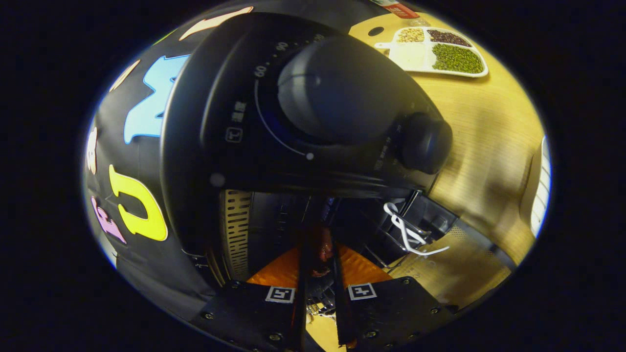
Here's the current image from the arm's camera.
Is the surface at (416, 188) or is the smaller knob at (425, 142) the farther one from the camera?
surface at (416, 188)
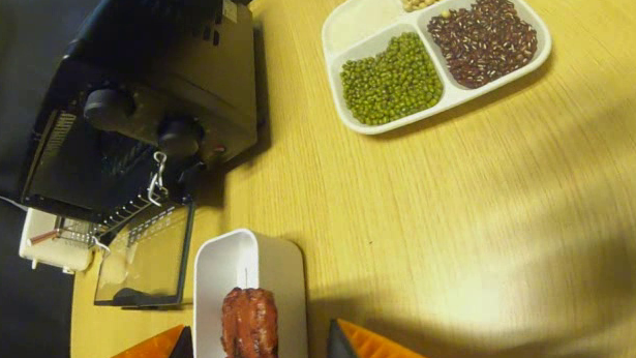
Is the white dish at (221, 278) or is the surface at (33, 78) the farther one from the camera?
surface at (33, 78)
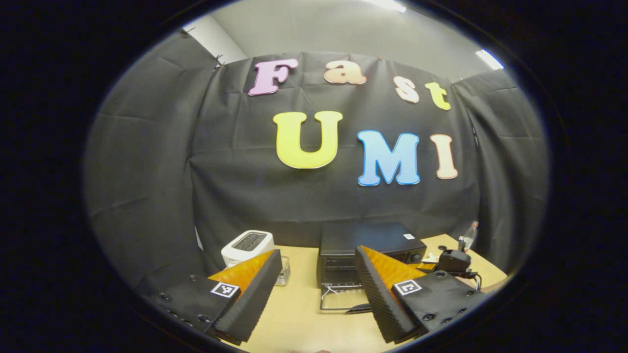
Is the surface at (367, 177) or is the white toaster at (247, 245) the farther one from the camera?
surface at (367, 177)
